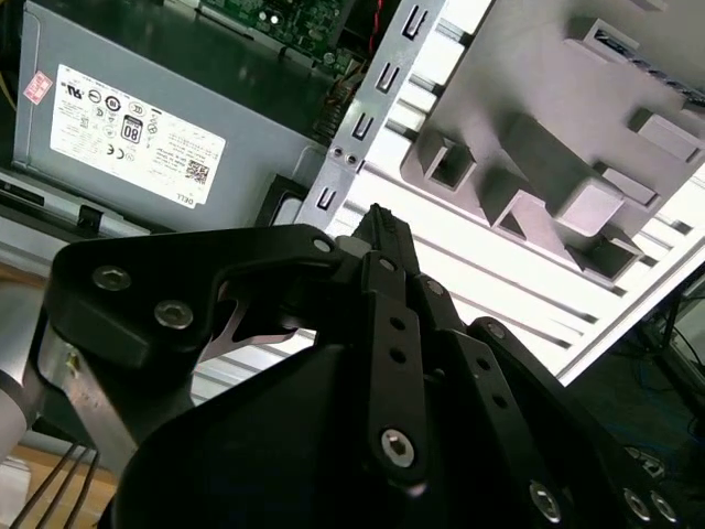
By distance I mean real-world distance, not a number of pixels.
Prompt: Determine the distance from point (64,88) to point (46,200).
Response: 5.6 cm

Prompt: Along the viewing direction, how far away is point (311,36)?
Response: 30.6 cm

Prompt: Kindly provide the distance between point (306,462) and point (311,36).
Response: 30.8 cm

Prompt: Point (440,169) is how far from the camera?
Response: 34.7 cm

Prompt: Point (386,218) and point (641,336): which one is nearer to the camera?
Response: point (386,218)

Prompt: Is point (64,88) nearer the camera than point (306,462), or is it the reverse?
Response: point (306,462)

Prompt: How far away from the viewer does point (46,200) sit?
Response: 21.4 cm

